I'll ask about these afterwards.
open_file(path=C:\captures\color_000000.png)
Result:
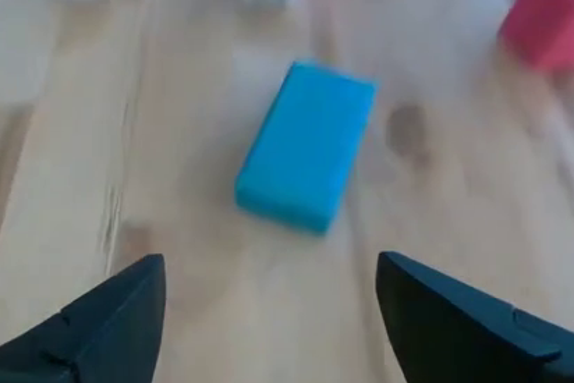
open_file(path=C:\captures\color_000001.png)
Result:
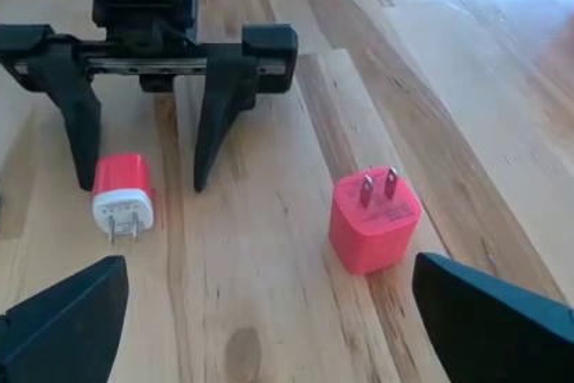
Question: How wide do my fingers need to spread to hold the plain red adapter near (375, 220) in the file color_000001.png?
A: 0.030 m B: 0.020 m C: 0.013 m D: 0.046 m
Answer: D

